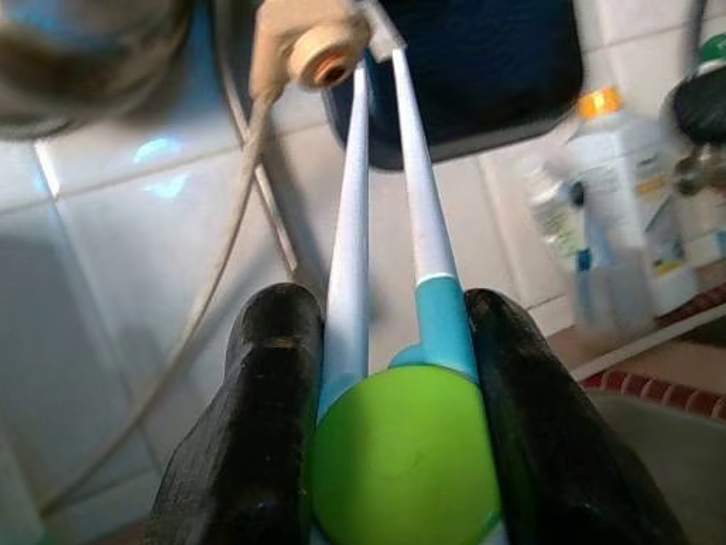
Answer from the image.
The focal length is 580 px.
- Could you figure out which of point column 475, row 493 and point column 151, row 462 is farther away? Tell me briefly.
- That would be point column 151, row 462.
- Tell me the distance from the viewpoint to point column 606, row 156. Tell me briefly.
- I'd say 553 mm.
- Quick check: how far is point column 544, row 431 from point column 475, row 493? Tell me briefly.
- About 11 mm.
- quick q: point column 544, row 431 under 40 mm from the cam?
- nope
- Distance of point column 151, row 462 relative to point column 606, row 156? Tell me briefly.
- Looks like 502 mm.
- Give me the range from the camera to point column 298, row 137. Tell me briefly.
- I'd say 513 mm.
- How far do you reckon point column 154, row 343 is from point column 641, row 88? Tell me briefly.
- Roughly 590 mm.
